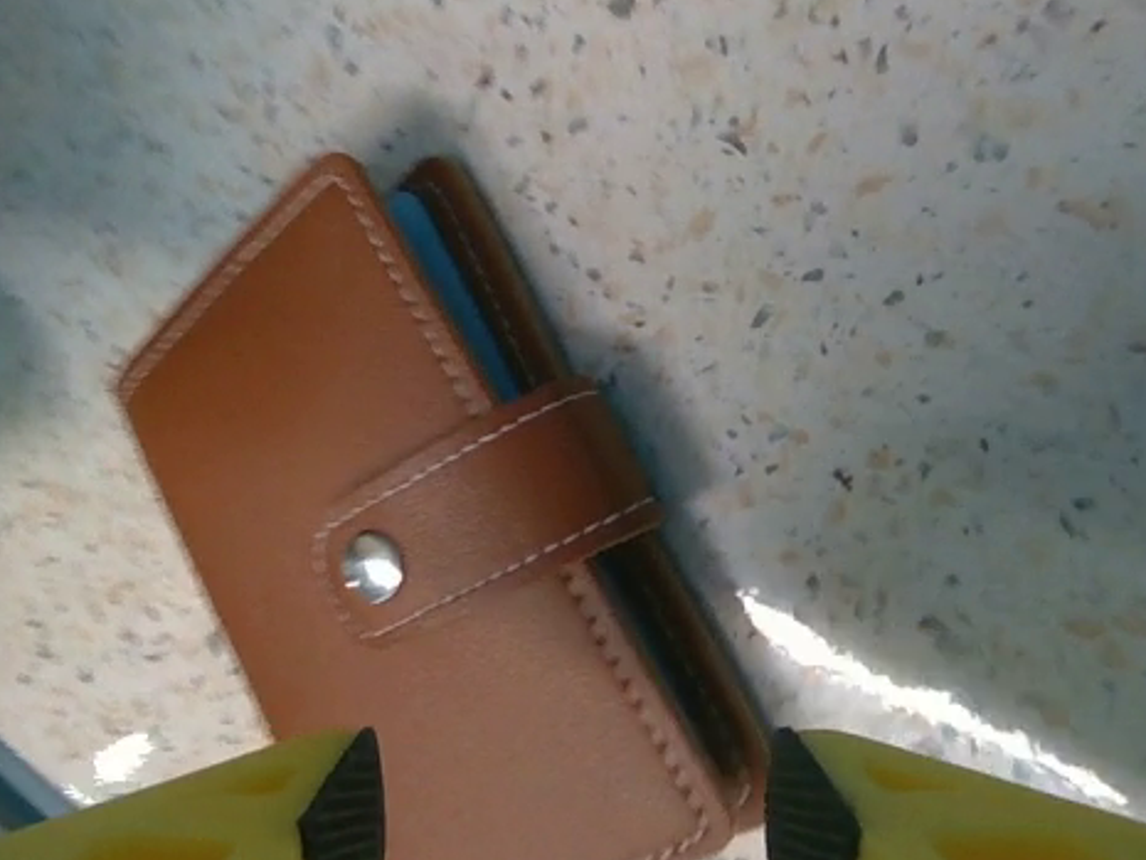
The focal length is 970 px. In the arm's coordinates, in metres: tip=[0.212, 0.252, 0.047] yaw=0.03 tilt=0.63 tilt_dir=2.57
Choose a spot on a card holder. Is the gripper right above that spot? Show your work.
Card holder: pixel (538, 673)
Spot straight below the gripper: (731, 649)
Error right in the image ≈ -0.020 m
Error up in the image ≈ -0.002 m
Image right, in the arm's axes = (cos(yaw), sin(yaw)) = (cos(0.03), sin(0.03)) = (1.000, 0.030)
Image up, in the arm's axes = (-sin(yaw), cos(yaw)) = (-0.030, 1.000)
Move = error right * image right + error up * image up = -0.020 * (1.000, 0.030) + (-0.002) * (-0.030, 1.000) = (-0.020, -0.003) m
Target = tip + move = (0.212, 0.252) + (-0.020, -0.003) = (0.192, 0.249) m
Distance to move = sqrt((-0.020)^2 + (-0.003)^2) = 0.02022 m
Lined up (within 0.02 m)? 0.02022 >= 0.02, so no
